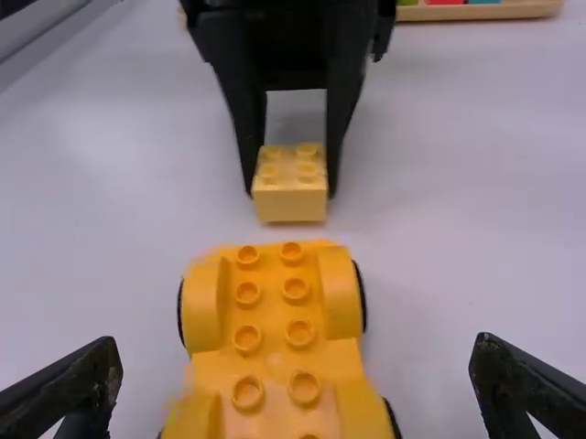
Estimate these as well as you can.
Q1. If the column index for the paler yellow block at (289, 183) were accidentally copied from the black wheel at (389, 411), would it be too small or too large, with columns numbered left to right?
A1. too large

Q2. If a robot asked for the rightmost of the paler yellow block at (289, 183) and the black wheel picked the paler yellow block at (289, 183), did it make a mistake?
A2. yes

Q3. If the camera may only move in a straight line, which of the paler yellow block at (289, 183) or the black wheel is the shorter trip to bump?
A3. the black wheel

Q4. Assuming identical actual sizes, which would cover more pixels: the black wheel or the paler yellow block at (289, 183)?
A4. the black wheel

